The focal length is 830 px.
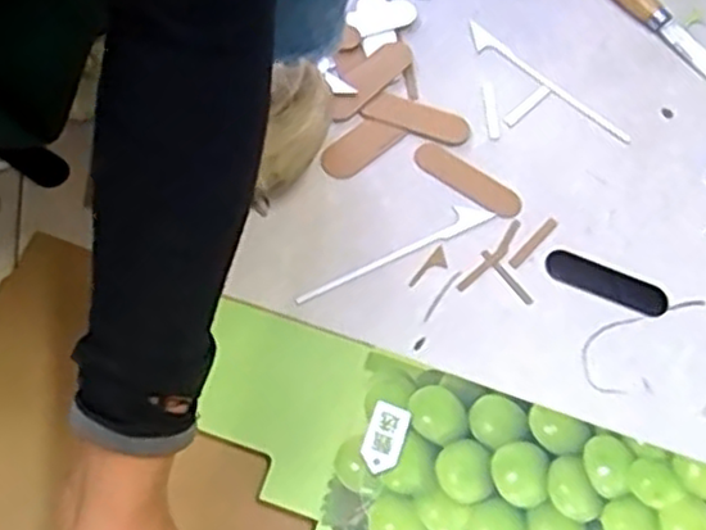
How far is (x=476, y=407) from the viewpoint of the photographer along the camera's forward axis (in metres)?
0.551

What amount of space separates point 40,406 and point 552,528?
32.6 cm

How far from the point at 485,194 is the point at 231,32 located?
0.369 meters

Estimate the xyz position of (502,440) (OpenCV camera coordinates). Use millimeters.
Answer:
(94, 111, 543)

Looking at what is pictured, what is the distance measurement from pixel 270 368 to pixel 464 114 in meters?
0.257

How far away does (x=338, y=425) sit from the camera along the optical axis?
1.741 ft

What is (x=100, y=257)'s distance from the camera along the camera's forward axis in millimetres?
330

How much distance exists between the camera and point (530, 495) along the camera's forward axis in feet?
1.733

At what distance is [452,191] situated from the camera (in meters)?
0.623

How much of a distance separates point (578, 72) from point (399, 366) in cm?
30.4

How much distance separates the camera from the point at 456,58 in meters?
0.675

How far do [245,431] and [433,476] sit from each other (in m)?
0.119

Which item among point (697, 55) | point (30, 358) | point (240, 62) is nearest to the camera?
point (240, 62)

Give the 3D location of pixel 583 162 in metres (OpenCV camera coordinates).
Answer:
(0.177, -0.081, 0.648)

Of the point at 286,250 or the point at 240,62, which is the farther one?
the point at 286,250

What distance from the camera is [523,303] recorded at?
0.594m

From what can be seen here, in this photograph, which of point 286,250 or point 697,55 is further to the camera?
point 697,55

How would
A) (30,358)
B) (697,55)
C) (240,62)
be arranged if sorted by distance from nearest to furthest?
(240,62) < (30,358) < (697,55)

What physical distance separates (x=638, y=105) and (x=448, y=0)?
0.179 m

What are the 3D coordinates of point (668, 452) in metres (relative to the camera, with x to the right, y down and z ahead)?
(0.203, 0.120, 0.556)

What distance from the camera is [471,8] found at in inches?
27.51

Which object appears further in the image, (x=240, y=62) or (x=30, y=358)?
(x=30, y=358)

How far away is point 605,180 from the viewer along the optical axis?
64.2 centimetres
